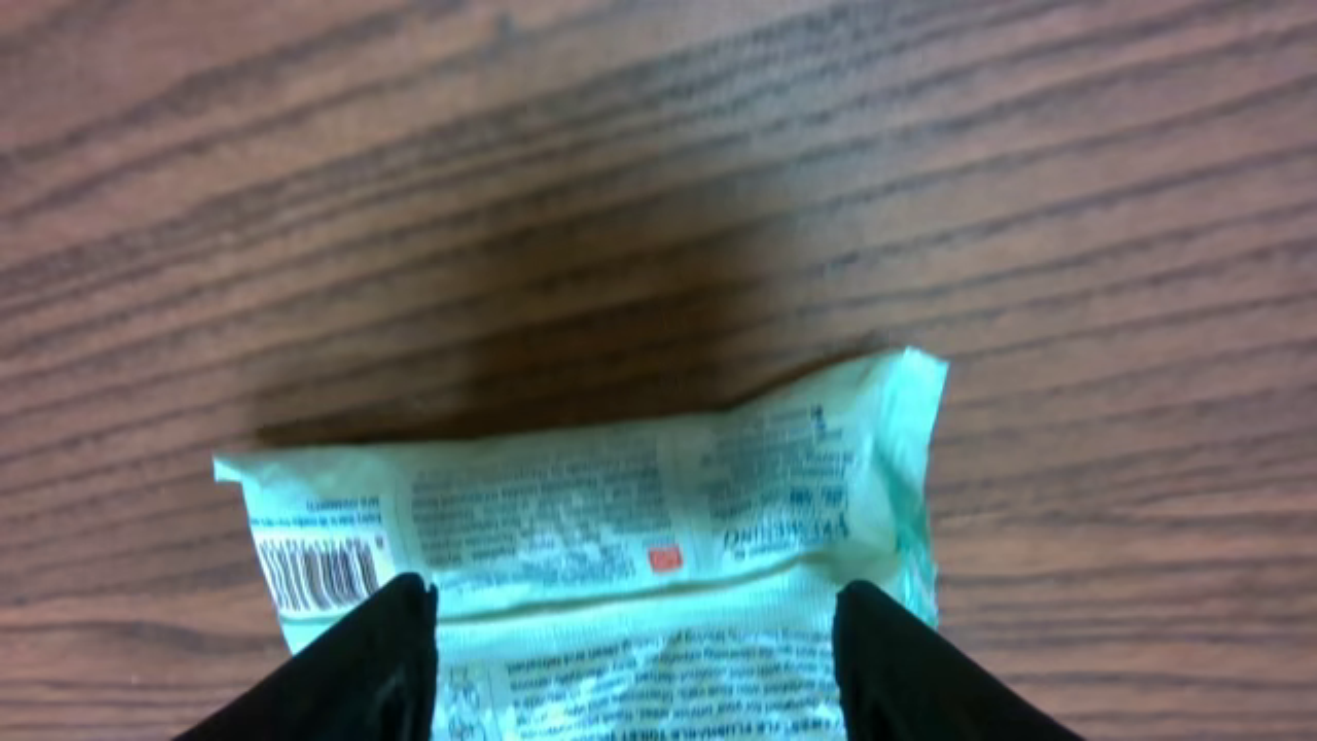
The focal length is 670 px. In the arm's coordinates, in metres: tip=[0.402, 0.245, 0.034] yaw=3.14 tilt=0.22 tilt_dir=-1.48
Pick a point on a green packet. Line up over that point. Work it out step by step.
Green packet: at (638, 552)
Going straight down, the gripper lands at: (653, 573)
Gap right in the picture ~ -0.003 m
Gap up in the picture ~ 0.004 m
Picture right, in the arm's axes = (cos(yaw), sin(yaw)) = (cos(3.14), sin(3.14)) = (-1.000, 0.002)
Picture up, in the arm's axes = (-sin(yaw), cos(yaw)) = (-0.002, -1.000)
Move = gap right * picture right + gap up * picture up = -0.003 * (-1.000, 0.002) + 0.004 * (-0.002, -1.000) = (0.003, -0.004) m
Goal = tip + move = (0.402, 0.245) + (0.003, -0.004) = (0.405, 0.241) m
Distance to move = sqrt(0.003**2 + (-0.004)**2) = 0.005 m
Already lined up (within 0.02 m)? 0.005 < 0.02, so yes
